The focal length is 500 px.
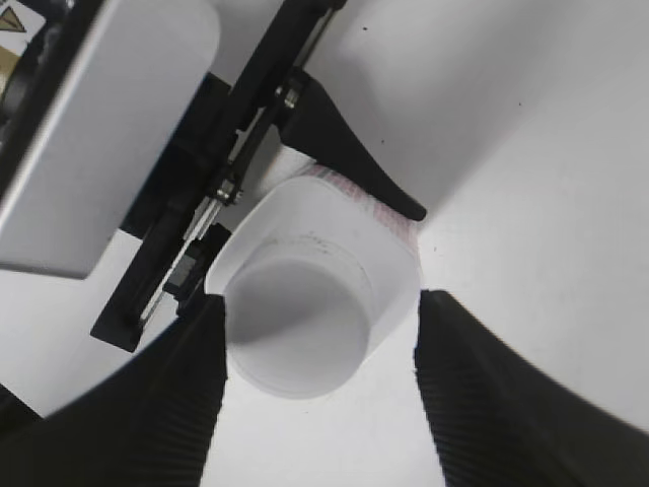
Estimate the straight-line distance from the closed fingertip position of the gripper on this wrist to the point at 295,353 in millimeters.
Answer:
12

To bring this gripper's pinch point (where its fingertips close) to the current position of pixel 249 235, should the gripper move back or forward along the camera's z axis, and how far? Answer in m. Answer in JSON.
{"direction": "forward", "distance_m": 0.030}

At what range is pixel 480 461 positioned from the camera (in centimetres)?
8.2

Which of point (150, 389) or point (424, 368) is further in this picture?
point (424, 368)

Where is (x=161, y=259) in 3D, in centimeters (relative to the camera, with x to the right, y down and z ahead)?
(-6.1, 1.3, 18.5)

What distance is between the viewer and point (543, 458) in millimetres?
60

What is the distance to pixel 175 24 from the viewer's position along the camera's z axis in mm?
99

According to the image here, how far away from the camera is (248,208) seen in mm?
248

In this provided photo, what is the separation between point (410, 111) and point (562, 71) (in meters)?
0.065

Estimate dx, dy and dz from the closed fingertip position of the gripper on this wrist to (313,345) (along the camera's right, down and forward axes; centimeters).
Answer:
(-0.2, 0.5, 0.5)

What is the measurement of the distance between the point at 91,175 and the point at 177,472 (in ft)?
0.195

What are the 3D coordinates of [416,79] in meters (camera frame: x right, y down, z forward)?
(0.040, -0.065, 0.224)

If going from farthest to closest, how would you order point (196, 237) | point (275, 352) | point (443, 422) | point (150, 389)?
point (196, 237) → point (275, 352) → point (443, 422) → point (150, 389)

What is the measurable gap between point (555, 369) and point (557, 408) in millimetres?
192

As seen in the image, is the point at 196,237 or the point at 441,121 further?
the point at 441,121

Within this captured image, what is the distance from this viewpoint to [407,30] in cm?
22.0

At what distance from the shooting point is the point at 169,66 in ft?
0.328

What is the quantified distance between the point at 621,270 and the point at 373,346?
0.470 ft

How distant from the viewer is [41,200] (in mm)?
101

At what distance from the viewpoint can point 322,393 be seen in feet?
0.422

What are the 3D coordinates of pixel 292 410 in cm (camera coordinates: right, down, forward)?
(-1.9, 10.2, 27.3)

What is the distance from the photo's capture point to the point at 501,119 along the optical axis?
0.222 m

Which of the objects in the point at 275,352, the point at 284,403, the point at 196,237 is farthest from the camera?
the point at 284,403

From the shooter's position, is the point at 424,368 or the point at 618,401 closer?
the point at 424,368

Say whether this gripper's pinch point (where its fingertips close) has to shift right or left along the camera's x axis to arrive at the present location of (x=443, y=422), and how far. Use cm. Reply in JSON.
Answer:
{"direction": "right", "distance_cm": 2.5}

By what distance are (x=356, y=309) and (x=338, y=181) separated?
0.054 metres
